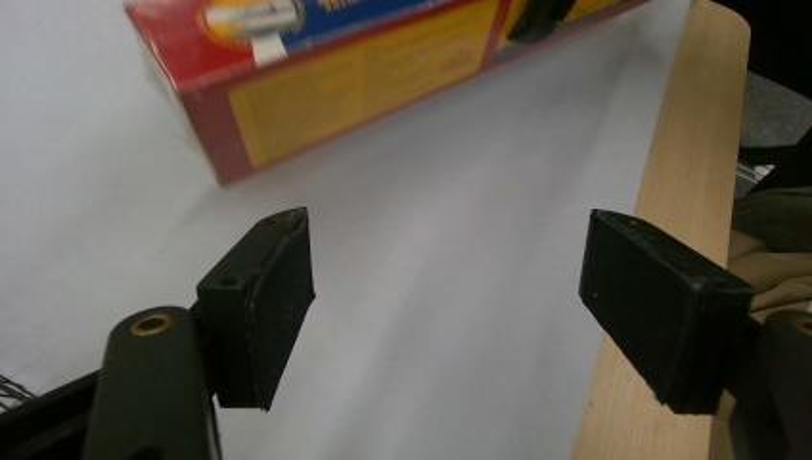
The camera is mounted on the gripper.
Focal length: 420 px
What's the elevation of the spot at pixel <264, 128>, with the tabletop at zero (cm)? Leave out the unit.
5.0
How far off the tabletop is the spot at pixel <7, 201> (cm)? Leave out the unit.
0.0
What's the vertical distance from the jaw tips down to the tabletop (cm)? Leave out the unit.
10.2
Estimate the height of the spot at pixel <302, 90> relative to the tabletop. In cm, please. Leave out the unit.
6.4
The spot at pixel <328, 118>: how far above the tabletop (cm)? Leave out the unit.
4.1
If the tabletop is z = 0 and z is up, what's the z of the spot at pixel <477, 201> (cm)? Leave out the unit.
0.0
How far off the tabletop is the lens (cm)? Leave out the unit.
20.1
